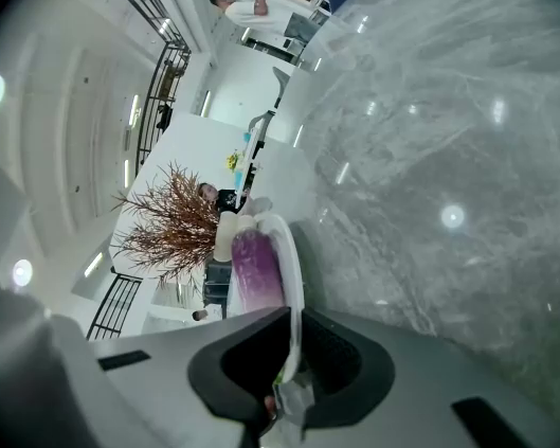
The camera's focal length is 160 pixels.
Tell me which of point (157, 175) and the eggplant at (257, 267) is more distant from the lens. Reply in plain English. From the camera's viewpoint, the farther of point (157, 175) and the eggplant at (257, 267) is point (157, 175).
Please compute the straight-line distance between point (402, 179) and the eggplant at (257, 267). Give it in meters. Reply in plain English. The real-world distance between point (402, 179) and the eggplant at (257, 267) is approximately 0.128 m.
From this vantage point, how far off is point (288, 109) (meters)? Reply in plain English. The camera sees point (288, 109) at a depth of 0.318 m.
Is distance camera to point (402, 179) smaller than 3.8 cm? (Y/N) N.
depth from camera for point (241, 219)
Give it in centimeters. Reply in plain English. From the viewpoint of this photo, point (241, 219) is 32.9 cm away.
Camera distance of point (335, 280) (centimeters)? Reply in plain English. From the viewpoint of this photo, point (335, 280) is 9.6 cm away.
